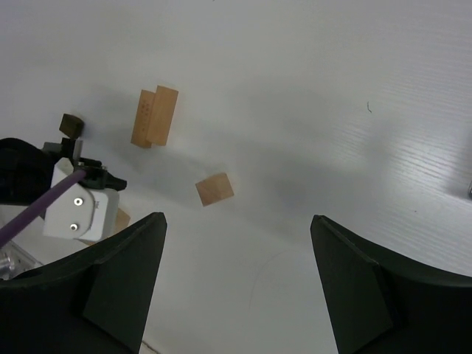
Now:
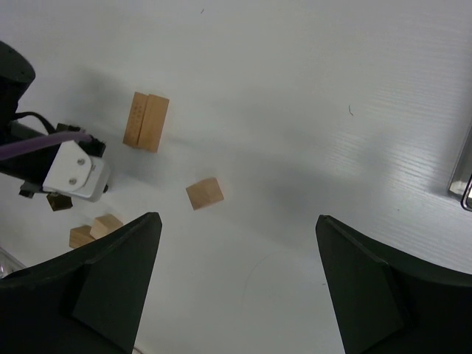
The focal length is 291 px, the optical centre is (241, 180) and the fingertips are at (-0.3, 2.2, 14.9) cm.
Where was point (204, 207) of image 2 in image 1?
[214, 204]
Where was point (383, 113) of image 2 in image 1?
[402, 110]
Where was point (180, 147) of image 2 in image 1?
[189, 141]
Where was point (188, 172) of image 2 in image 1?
[198, 167]
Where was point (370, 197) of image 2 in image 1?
[385, 197]
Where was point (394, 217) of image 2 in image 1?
[411, 218]
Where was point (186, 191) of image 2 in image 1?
[196, 187]
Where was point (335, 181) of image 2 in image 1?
[348, 179]
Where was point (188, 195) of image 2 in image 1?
[198, 191]
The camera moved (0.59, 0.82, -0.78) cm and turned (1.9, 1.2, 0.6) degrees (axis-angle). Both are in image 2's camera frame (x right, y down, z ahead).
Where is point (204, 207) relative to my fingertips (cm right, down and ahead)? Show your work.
In image 1: (214, 204)
Lens distortion: small
Without the rotation = (214, 204) rotated by (-1.9, -1.2, -0.6) degrees = (208, 214)
Disparity in y = 214 - 207 = 7 px, too small to triangulate
Estimated depth ~ 37.0 cm
Right of the camera = (x - centre x) * depth / focal length = (204 - 241) * 37.0 / 291 = -4.7 cm
Down from the camera = (y - centre y) * depth / focal length = (207 - 180) * 37.0 / 291 = 3.4 cm
From the fingertips = (right, down, depth) - fingertips = (-4.7, 3.4, 37.0) - (-0.3, 2.2, 14.9) = (-4.4, 1.2, 22.1) cm
Would closing now pinch that exact spot? no
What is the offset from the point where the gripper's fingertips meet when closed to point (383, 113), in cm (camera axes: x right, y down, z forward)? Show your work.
In image 1: (402, 110)
Lens distortion: small
Without the rotation = (402, 110) rotated by (-1.9, -1.2, -0.6) degrees = (392, 119)
Disparity in x = 392 - 383 = 9 px, too small to triangulate
Estimated depth ~ 28.6 cm
Right of the camera ~ 14.1 cm
Down from the camera ~ -6.7 cm
From the fingertips = (right, down, depth) - fingertips = (14.1, -6.7, 28.6) - (-0.3, 2.2, 14.9) = (14.4, -8.9, 13.7) cm
Would closing now pinch that exact spot? no
